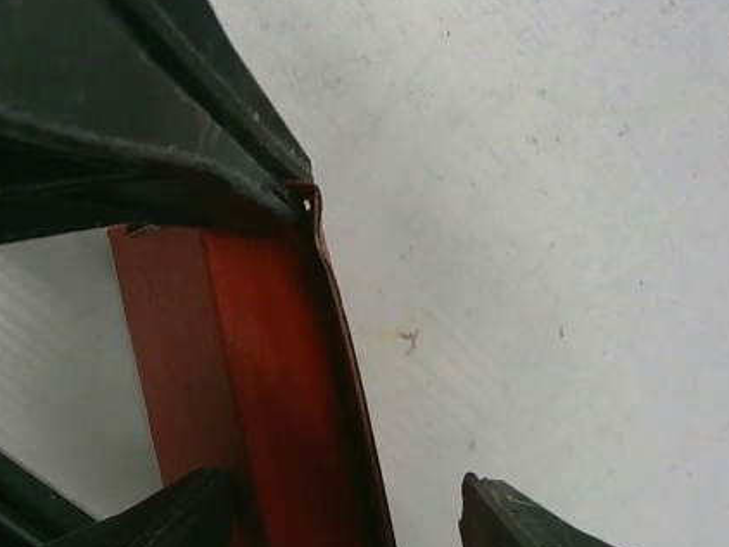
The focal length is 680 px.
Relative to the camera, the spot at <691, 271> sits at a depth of 10.8 inches.
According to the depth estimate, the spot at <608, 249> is 10.3 inches from the camera.
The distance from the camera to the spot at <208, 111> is 3.4 inches.
